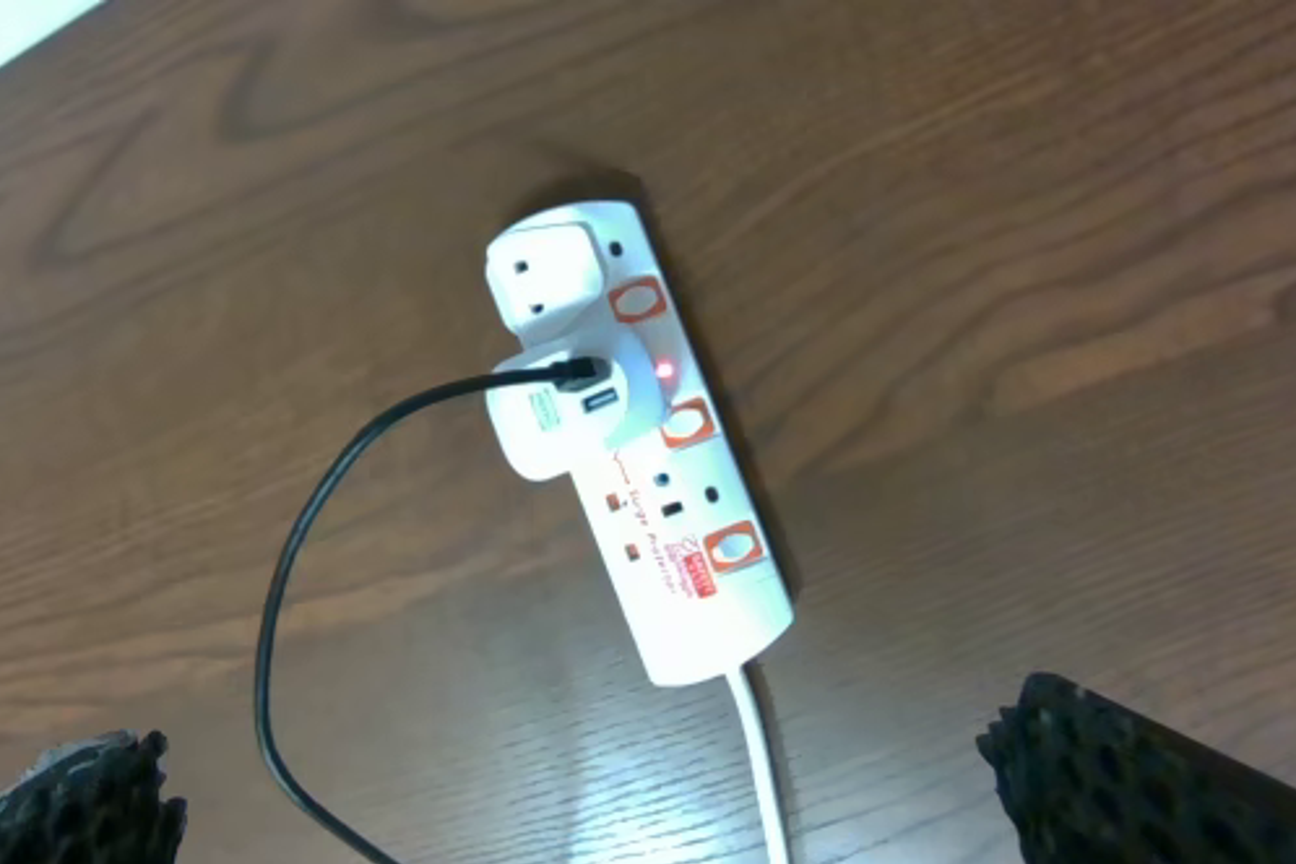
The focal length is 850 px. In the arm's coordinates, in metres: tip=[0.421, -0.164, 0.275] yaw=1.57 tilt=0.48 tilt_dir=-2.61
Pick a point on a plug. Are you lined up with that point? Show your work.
Plug: at (566, 420)
Going straight down, the gripper lands at: (716, 539)
Error right in the picture ≈ -0.055 m
Error up in the picture ≈ 0.048 m
Picture right, in the arm's axes = (cos(yaw), sin(yaw)) = (cos(1.57), sin(1.57)) = (0.001, 1.000)
Picture up, in the arm's axes = (-sin(yaw), cos(yaw)) = (-1.000, 0.001)
Move = error right * picture right + error up * picture up = -0.055 * (0.001, 1.000) + 0.048 * (-1.000, 0.001) = (-0.048, -0.055) m
Goal = tip + move = (0.421, -0.164) + (-0.048, -0.055) = (0.373, -0.219) m
Length of the move = sqrt((-0.048)^2 + (-0.055)^2) = 0.073 m
Lined up (within 0.02 m)? 0.073 >= 0.02, so no
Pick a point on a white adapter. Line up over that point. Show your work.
White adapter: at (628, 430)
Going straight down, the gripper lands at: (716, 539)
Error right in the picture ≈ -0.032 m
Error up in the picture ≈ 0.044 m
Picture right, in the arm's axes = (cos(yaw), sin(yaw)) = (cos(1.57), sin(1.57)) = (0.001, 1.000)
Picture up, in the arm's axes = (-sin(yaw), cos(yaw)) = (-1.000, 0.001)
Move = error right * picture right + error up * picture up = -0.032 * (0.001, 1.000) + 0.044 * (-1.000, 0.001) = (-0.044, -0.032) m
Goal = tip + move = (0.421, -0.164) + (-0.044, -0.032) = (0.377, -0.196) m
Length of the move = sqrt((-0.044)^2 + (-0.032)^2) = 0.054 m
Lined up already (within 0.02 m)? 0.054 >= 0.02, so no
